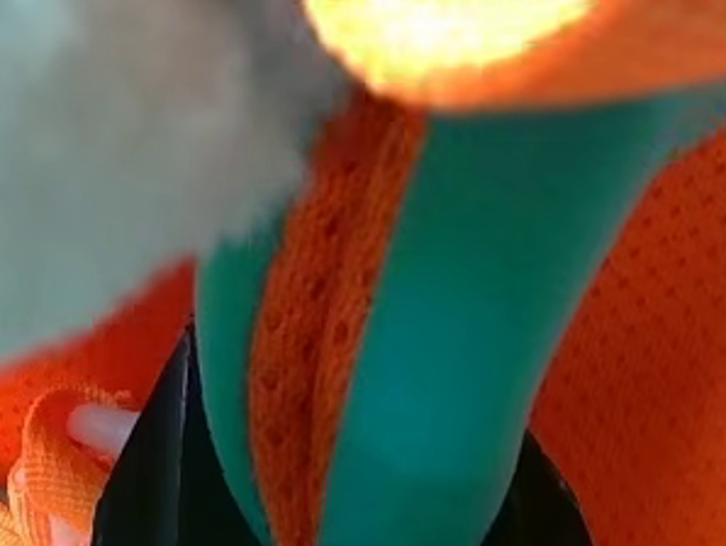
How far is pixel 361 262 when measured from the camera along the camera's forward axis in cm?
6.4

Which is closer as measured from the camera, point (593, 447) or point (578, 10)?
point (578, 10)

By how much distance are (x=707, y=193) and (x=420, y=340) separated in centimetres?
4.5

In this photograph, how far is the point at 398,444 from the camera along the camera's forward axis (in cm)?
7.0

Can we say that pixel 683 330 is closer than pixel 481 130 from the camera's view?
No

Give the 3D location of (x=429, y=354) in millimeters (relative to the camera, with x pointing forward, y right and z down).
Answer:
(66, 4, 5)

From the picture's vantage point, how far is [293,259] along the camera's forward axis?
0.068 metres

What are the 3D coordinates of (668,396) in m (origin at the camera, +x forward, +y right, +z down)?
(0.105, 0.032, 0.013)

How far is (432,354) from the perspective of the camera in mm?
66

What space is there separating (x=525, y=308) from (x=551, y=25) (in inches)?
0.80

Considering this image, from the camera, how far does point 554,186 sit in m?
0.059

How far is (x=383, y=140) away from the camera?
6.1 centimetres

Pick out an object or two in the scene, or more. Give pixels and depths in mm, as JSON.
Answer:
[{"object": "teal strap", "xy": [444, 425], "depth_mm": 69}]

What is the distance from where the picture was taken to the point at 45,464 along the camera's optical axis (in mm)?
119

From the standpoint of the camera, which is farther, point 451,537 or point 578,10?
point 451,537

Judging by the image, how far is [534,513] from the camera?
3.37 inches
